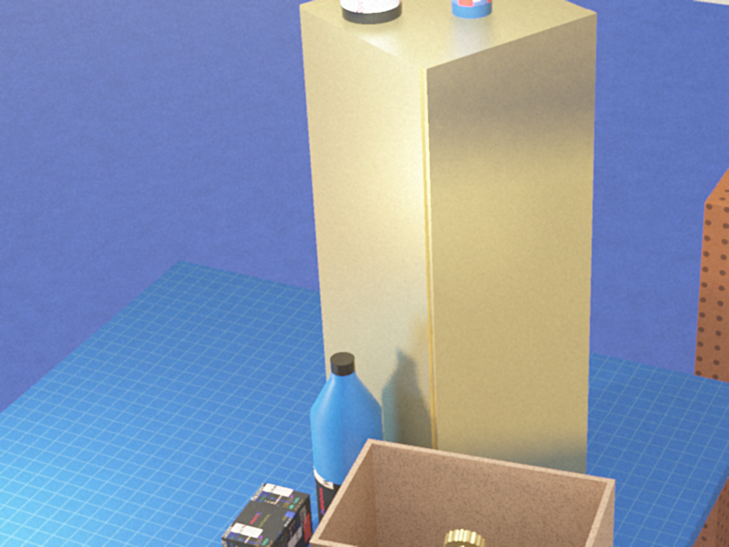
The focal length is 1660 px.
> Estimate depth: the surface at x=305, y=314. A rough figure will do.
Approximately 2.7m.
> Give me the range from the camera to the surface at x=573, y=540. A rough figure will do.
Somewhere near 2.0m.
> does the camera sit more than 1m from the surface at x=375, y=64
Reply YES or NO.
YES.
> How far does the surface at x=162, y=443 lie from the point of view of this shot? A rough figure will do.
Close to 2.4m.
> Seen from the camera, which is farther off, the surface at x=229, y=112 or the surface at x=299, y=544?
The surface at x=229, y=112 is farther.
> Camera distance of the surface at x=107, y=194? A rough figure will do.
5.1m or so.
